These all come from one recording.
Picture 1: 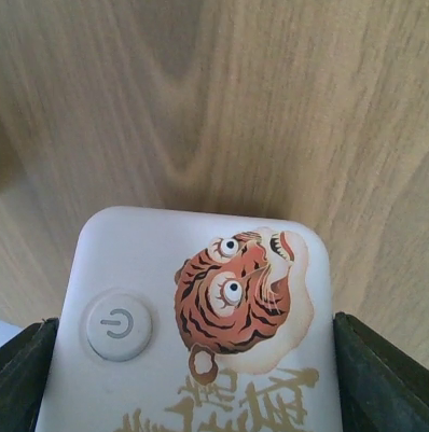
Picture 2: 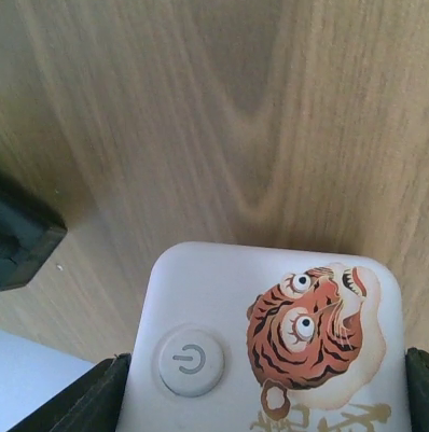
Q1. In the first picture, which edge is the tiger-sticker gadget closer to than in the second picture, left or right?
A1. left

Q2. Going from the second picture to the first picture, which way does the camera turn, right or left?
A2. right

